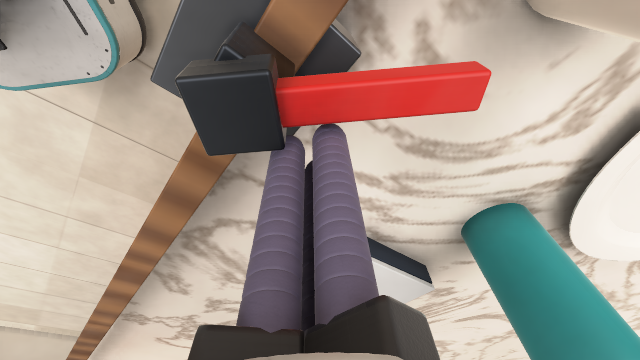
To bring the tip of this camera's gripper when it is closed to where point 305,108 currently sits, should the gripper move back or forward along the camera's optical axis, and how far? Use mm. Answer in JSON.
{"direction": "back", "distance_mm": 32}

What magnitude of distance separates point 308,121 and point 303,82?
0.016m

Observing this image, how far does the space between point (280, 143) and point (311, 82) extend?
29mm

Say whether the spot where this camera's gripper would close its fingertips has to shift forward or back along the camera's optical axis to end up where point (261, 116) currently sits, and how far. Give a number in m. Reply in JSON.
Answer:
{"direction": "back", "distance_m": 0.035}

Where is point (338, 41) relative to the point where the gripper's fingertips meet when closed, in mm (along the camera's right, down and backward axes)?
(14, -59, -4)

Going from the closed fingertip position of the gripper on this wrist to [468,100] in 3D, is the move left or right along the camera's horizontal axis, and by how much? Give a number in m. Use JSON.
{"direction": "right", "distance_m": 0.067}

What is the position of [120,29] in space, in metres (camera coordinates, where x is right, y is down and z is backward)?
(-0.587, -0.443, -0.761)

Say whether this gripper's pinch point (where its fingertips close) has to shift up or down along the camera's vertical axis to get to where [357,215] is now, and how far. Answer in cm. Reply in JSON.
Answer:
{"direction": "down", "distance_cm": 2.9}

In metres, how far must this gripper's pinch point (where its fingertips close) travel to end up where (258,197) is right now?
0.163

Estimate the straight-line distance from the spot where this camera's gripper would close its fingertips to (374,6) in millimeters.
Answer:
110

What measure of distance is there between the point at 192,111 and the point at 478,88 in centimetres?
11.6

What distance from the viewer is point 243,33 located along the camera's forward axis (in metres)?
0.122

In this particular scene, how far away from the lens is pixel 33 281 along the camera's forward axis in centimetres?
201.4

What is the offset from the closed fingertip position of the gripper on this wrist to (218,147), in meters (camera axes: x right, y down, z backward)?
(-0.041, 0.004, 0.026)

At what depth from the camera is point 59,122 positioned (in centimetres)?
115.8

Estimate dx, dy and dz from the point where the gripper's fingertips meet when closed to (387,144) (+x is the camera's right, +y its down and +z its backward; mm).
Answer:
(69, -16, -107)

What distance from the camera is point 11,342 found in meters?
2.488

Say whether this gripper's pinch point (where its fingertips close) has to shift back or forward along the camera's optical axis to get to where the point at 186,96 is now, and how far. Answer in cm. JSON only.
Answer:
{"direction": "back", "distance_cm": 4.2}

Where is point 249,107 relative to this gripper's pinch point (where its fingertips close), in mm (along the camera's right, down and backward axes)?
(-24, -11, 37)

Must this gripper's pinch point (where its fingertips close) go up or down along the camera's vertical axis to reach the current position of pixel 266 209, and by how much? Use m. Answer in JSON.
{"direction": "down", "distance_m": 0.028}
